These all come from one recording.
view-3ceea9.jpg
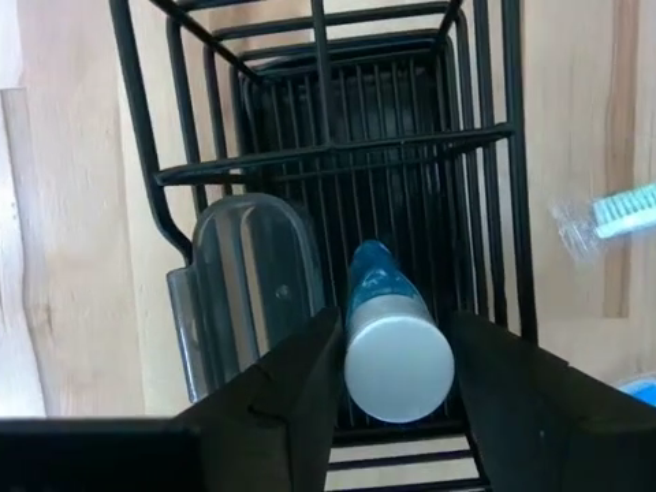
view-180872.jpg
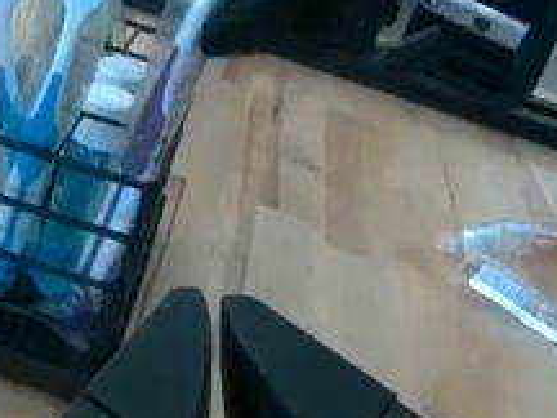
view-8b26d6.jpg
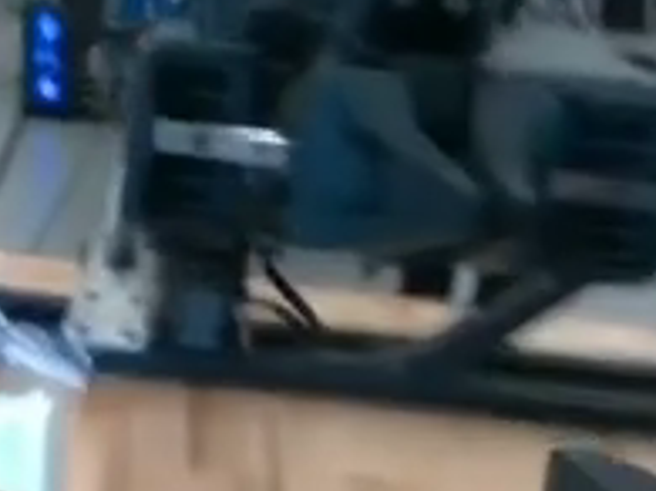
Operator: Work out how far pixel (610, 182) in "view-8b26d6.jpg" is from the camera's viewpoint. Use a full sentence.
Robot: The range from the camera to pixel (610, 182) in "view-8b26d6.jpg" is 385mm.
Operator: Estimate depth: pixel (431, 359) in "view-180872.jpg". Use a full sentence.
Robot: Pixel (431, 359) in "view-180872.jpg" lies at roughly 427mm from the camera.
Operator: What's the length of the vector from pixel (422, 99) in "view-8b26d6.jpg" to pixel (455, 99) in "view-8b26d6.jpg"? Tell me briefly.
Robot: Straight-line distance, pixel (422, 99) in "view-8b26d6.jpg" to pixel (455, 99) in "view-8b26d6.jpg": 12mm.
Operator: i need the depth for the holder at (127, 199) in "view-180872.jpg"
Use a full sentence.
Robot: The holder at (127, 199) in "view-180872.jpg" sits 289mm from the camera.
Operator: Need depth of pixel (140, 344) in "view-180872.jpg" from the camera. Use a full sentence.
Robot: Pixel (140, 344) in "view-180872.jpg" is at a depth of 88mm.
